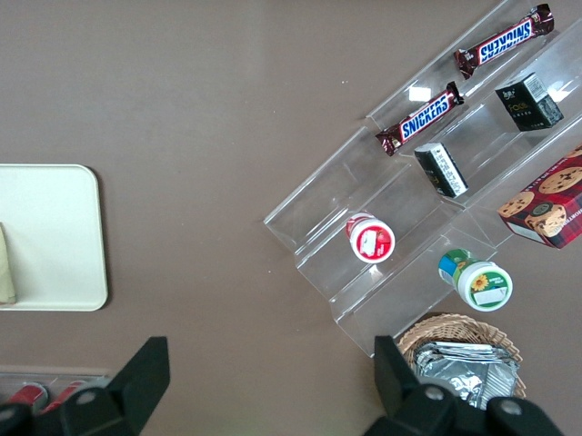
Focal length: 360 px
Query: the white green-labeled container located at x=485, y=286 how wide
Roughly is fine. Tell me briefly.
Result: Around 46 millimetres, I'd say.
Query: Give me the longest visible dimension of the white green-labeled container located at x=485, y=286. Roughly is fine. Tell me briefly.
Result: Roughly 84 millimetres at its longest.
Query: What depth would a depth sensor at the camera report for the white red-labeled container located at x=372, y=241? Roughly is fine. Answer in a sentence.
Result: It's 412 millimetres away.
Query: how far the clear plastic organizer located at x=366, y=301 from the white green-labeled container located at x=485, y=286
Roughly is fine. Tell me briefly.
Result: Estimated: 188 millimetres.
